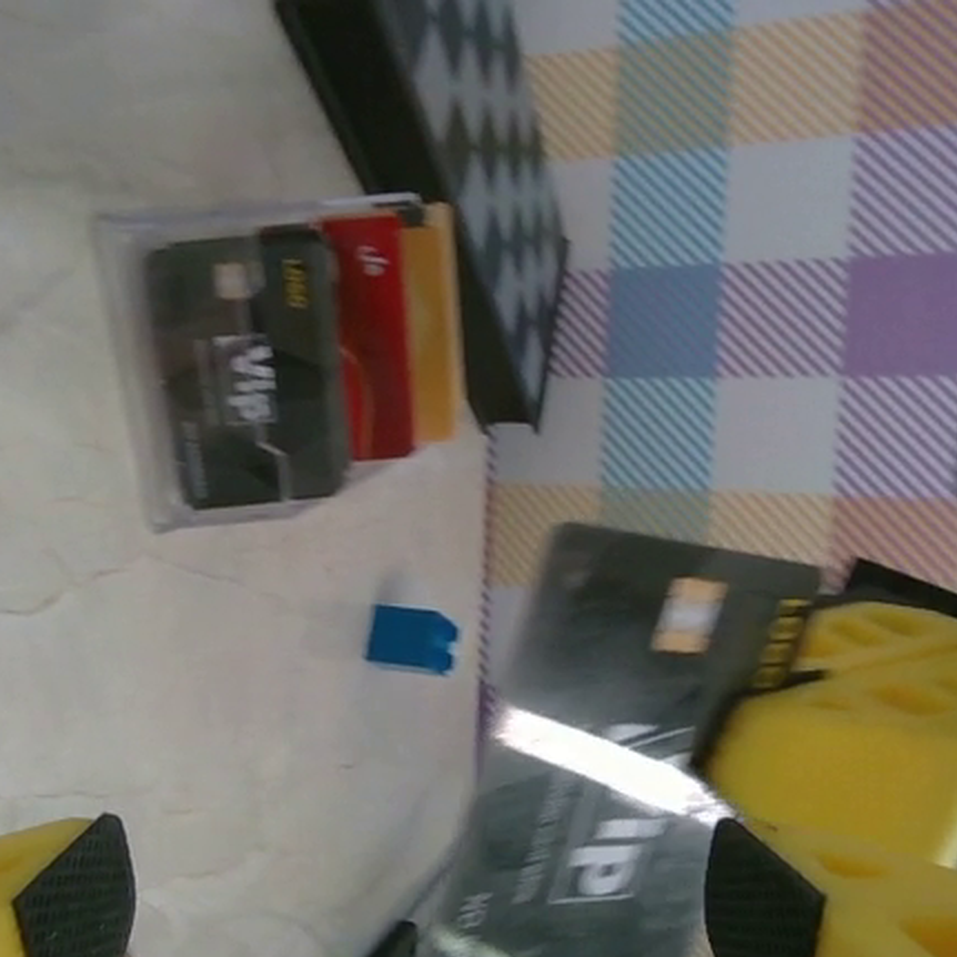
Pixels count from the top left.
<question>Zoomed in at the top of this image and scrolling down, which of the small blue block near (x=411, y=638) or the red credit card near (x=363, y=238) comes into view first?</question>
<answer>the red credit card</answer>
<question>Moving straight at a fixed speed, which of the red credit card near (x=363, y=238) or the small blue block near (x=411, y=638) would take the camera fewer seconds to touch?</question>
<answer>the red credit card</answer>
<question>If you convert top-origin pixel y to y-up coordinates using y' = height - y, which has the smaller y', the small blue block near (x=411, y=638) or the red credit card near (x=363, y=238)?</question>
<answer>the small blue block</answer>
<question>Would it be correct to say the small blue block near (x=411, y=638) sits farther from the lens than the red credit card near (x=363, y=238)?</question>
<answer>yes</answer>
